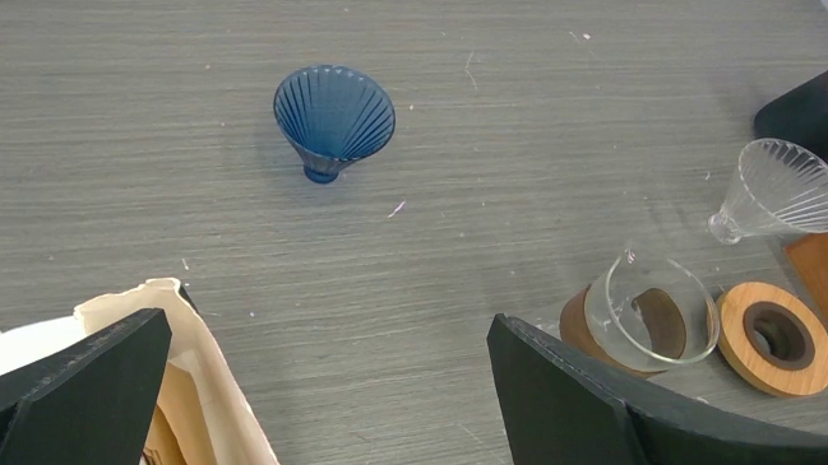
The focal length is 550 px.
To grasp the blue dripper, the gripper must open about 0.087 m.
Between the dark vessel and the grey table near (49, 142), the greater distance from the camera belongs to the dark vessel.
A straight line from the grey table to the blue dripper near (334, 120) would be 0.244 m long.
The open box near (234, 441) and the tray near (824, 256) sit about 0.555 m from each other.
